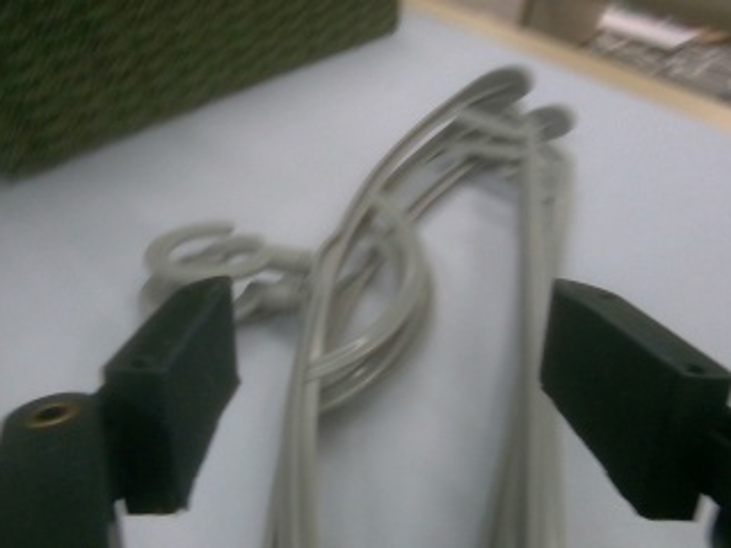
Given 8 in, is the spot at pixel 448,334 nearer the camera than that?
No
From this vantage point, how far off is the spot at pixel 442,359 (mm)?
242
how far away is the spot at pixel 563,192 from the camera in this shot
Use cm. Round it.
31
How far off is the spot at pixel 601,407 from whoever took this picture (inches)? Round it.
3
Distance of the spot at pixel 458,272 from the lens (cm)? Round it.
28
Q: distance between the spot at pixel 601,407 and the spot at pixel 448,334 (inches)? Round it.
7
